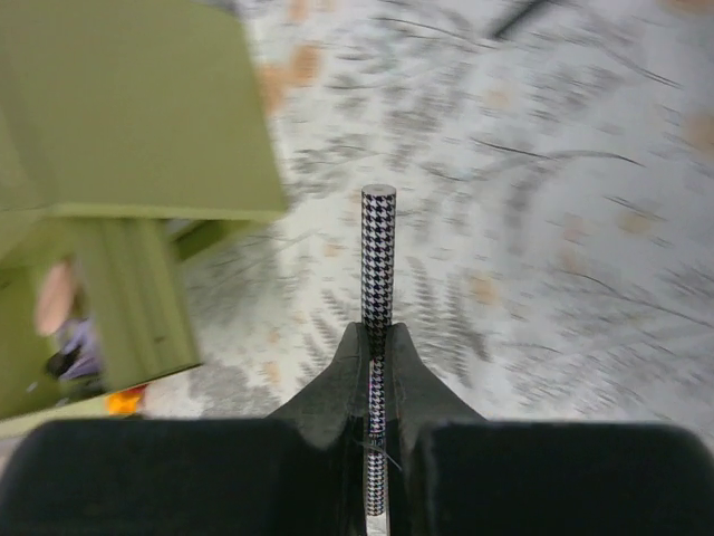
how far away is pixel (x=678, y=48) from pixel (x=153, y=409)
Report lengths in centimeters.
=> 50.3
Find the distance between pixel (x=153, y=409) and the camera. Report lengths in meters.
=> 0.488
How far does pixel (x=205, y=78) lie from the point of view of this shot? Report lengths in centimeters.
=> 31.4
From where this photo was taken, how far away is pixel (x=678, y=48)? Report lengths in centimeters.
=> 18.4
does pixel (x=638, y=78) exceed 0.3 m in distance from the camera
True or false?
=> False
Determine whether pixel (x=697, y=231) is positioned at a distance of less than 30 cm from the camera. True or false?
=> True
